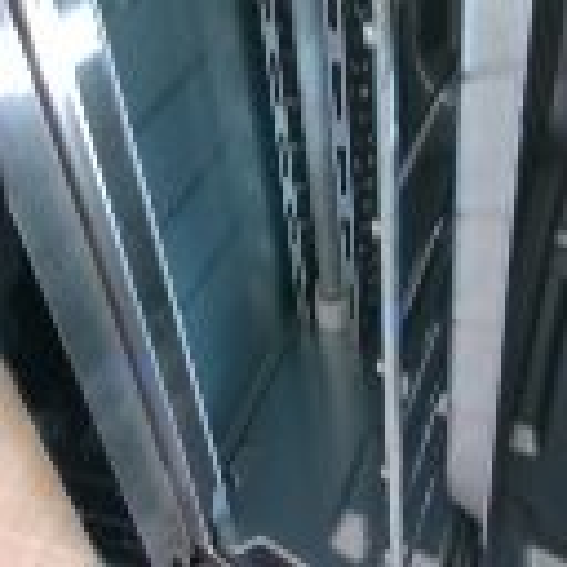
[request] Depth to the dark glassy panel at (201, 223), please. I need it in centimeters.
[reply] roughly 18.2 cm
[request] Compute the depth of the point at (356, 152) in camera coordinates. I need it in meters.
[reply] roughly 0.193 m
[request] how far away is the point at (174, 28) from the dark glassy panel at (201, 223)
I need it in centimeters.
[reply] roughly 4.6 cm
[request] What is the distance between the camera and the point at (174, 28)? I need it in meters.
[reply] roughly 0.160 m
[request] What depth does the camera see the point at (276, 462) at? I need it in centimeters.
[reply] roughly 21.0 cm
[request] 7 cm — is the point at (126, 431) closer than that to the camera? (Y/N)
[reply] N
